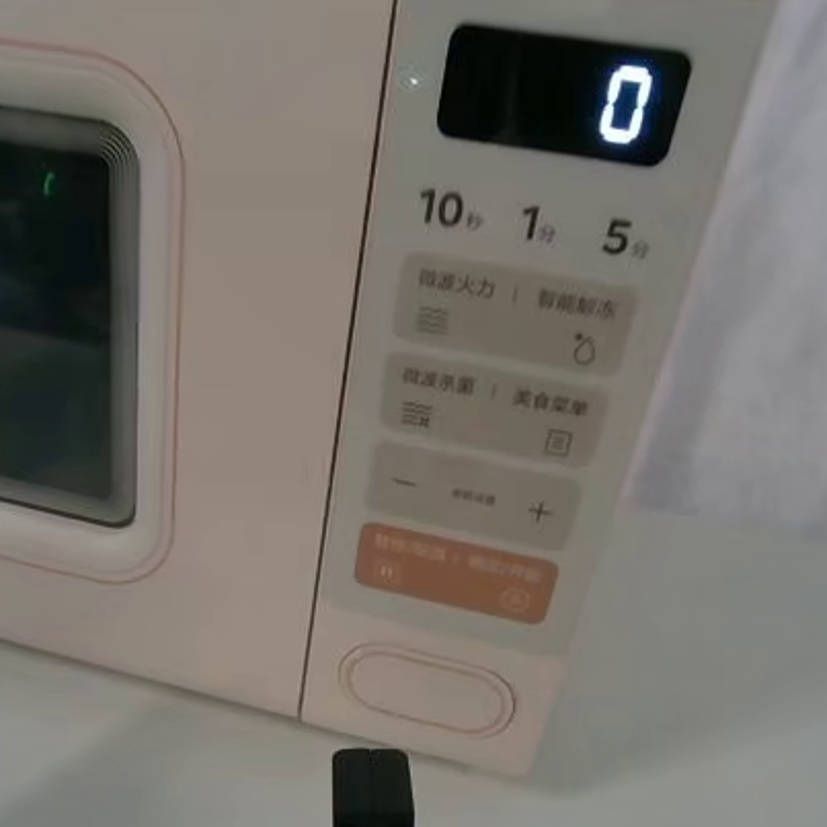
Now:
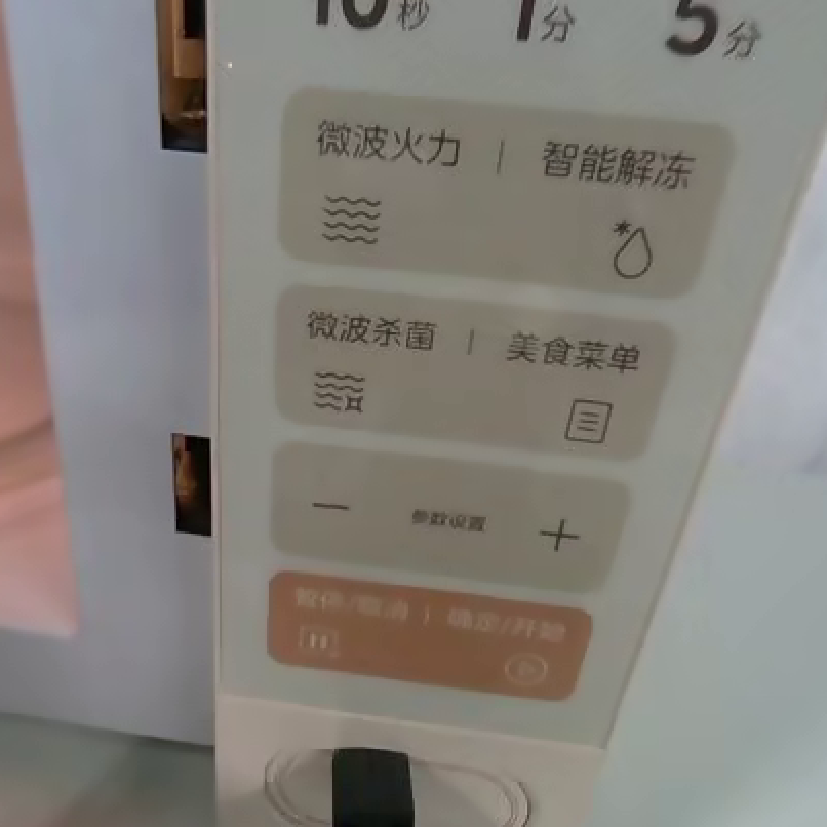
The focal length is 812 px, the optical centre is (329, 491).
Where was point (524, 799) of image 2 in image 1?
[510, 696]
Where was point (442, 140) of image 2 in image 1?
[484, 284]
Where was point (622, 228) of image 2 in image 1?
[579, 337]
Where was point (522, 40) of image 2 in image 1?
[529, 239]
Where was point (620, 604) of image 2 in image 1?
[575, 560]
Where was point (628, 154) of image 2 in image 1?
[582, 300]
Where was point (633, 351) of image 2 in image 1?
[583, 404]
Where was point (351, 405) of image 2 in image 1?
[422, 422]
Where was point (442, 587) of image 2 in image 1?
[466, 540]
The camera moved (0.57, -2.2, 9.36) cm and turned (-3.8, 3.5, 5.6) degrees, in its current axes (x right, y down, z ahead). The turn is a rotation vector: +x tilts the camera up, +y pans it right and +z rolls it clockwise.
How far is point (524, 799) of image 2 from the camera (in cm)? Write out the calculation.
In image 1: (510, 696)
Lens distortion: small
Corrected for the turn = (510, 696) rotated by (3.8, -3.5, -5.6) degrees = (473, 622)
Parallax in y = 622 - 799 = -177 px
Pixels from centre = 622 - 491 = 131 px
Depth = (focal length · move down - pixels from centre · move ahead) / parallax = (812 · (-2.2) - 131 · 9.36) / (-177) = (-1786.4 - 1226.16) / (-177) = -3012.56 / (-177) = 17.0 cm
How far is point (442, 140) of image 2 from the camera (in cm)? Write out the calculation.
In image 1: (484, 284)
Lens distortion: small
Corrected for the turn = (484, 284) rotated by (3.8, -3.5, -5.6) degrees = (412, 216)
Parallax in y = 216 - 140 = 76 px
Pixels from centre = 216 - 491 = -275 px
Depth = (focal length · move down - pixels from centre · move ahead) / parallax = (812 · (-2.2) - (-275) · 9.36) / 76 = (-1786.4 - (-2574)) / 76 = 787.6 / 76 = 10.4 cm
